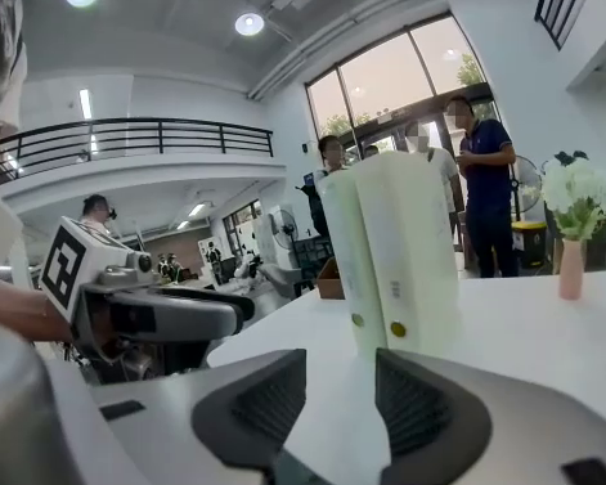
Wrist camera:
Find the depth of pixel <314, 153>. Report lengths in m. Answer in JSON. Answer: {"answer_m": 4.1}
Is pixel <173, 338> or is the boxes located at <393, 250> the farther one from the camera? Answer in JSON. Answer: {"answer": "boxes located at <393, 250>"}
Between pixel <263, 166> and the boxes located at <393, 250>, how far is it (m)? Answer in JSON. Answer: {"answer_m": 4.6}
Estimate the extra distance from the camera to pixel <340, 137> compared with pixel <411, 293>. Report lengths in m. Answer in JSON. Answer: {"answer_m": 3.5}
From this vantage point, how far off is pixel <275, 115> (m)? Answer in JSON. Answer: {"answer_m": 4.6}
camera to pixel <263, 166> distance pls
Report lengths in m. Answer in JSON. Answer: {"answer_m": 4.4}
